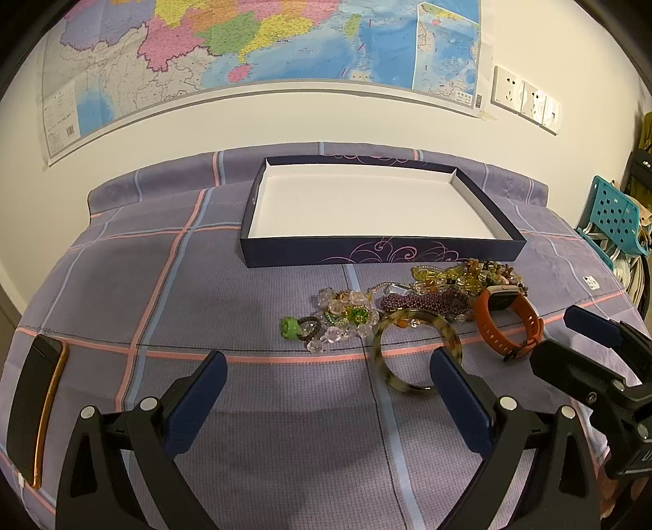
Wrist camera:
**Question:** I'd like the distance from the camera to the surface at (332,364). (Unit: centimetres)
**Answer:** 15.0 centimetres

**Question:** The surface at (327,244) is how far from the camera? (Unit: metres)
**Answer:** 0.199 metres

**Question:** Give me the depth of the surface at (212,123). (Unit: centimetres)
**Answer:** 31.9 centimetres

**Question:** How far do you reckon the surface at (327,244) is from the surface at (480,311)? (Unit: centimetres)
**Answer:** 13.1 centimetres

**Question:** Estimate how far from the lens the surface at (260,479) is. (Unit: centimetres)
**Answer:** 9.6 centimetres

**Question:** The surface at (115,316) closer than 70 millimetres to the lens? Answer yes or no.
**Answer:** No

